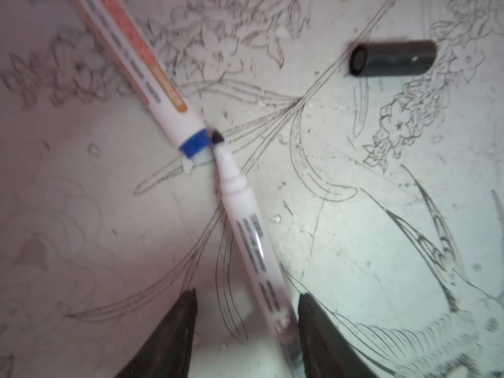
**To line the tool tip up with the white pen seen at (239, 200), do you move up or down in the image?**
up

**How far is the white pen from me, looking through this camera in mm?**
87 millimeters

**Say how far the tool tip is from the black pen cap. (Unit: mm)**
121 millimeters

